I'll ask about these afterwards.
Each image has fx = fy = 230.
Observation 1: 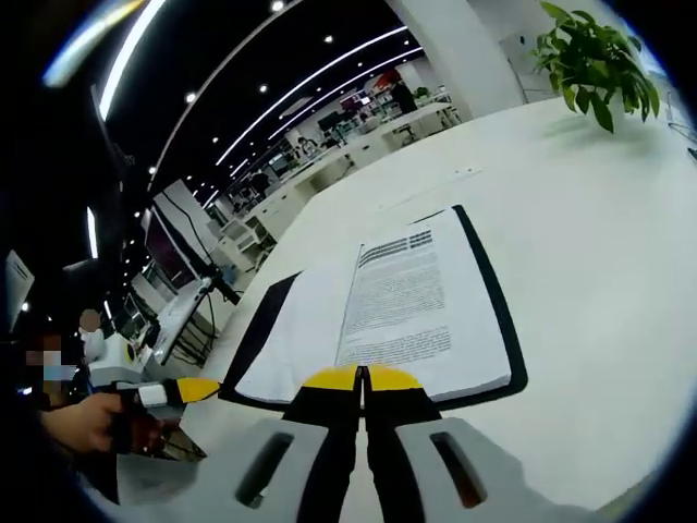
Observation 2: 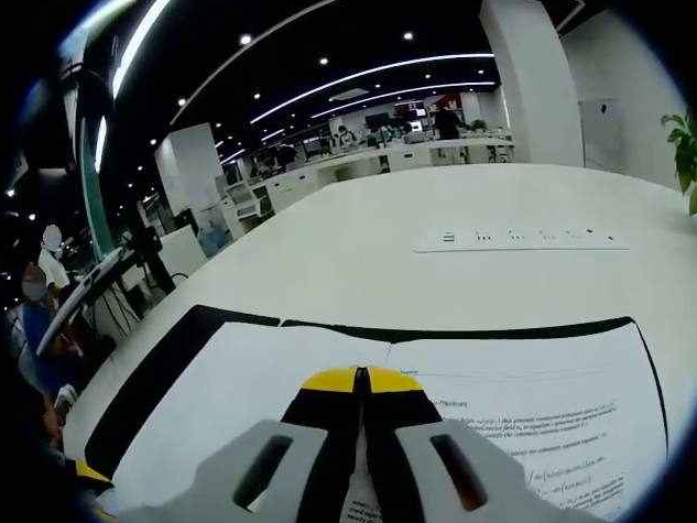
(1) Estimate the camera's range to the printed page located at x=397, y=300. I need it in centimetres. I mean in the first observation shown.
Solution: 27.5
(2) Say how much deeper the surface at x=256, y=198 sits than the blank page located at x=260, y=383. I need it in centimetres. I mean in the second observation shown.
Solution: 266.5
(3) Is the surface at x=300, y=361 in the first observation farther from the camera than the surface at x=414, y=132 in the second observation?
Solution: Nope
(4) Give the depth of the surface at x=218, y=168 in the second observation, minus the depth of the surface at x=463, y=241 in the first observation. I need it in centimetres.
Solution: 366.3
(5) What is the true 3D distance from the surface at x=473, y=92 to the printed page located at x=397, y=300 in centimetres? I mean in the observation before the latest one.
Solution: 271.0
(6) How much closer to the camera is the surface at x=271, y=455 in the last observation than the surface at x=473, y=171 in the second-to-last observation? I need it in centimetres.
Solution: 38.7
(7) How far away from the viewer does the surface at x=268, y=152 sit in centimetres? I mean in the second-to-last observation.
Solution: 510.5
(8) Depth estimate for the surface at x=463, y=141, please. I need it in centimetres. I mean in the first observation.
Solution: 61.0
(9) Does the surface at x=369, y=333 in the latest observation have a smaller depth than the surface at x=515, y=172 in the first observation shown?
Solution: Yep
